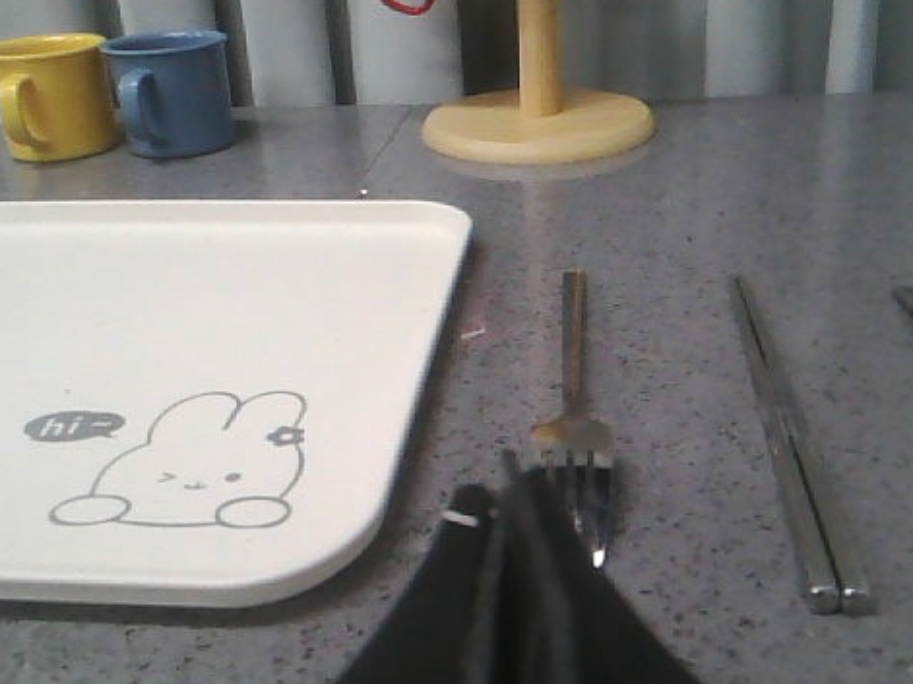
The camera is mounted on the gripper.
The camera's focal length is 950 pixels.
Which edge of the photo, right or left, is the yellow cup at (53, 90) farther from?
(1) left
(2) right
(2)
Which image half, left or right, should the arm drop a lid in so it is on the other side from the blue cup at (169, 76)?
(1) left
(2) right
(2)
